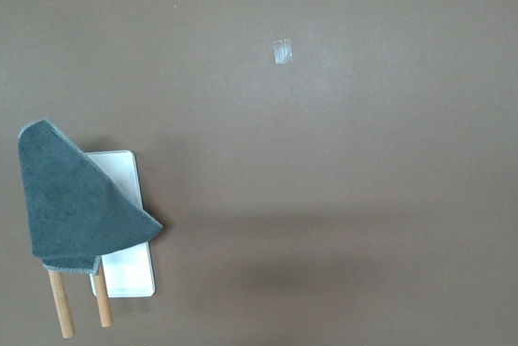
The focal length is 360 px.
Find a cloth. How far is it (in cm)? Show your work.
Location: (82, 219)
Edge pixels: (32, 243), (100, 170)
Size in pixels = √((100 − 32)² + (243 − 170)²) = 100 px
True size ≈ 12.1 cm
Depth = focal length × true size ÷ size in pixels = 360 × 12.1 ÷ 100 = 43.6 cm
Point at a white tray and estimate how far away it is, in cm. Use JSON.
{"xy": [127, 267], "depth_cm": 59.3}
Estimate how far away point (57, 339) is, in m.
0.642
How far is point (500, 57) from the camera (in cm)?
48.4
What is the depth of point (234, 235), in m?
0.571
